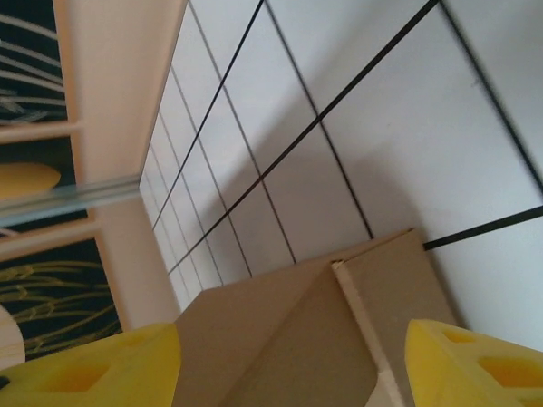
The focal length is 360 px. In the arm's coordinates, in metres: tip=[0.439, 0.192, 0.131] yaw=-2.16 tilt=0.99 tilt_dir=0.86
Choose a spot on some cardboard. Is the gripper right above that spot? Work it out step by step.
Cardboard: at (281, 344)
Where the gripper would land: (517, 231)
Gap right in the image ≈ -0.036 m
Gap up in the image ≈ -0.037 m
Image right, in the arm's axes = (cos(yaw), sin(yaw)) = (cos(-2.16), sin(-2.16)) = (-0.556, -0.831)
Image up, in the arm's axes = (-sin(yaw), cos(yaw)) = (0.831, -0.556)
Move = gap right · image right + gap up · image up = -0.036 · (-0.556, -0.831) + (-0.037) · (0.831, -0.556) = (-0.011, 0.050) m
Target = tip + move = (0.439, 0.192) + (-0.011, 0.050) = (0.428, 0.242) m
Length of the move = √((-0.011)² + 0.050²) = 0.051 m
Lined up (within 0.02 m)? 0.051 ≥ 0.02, so no
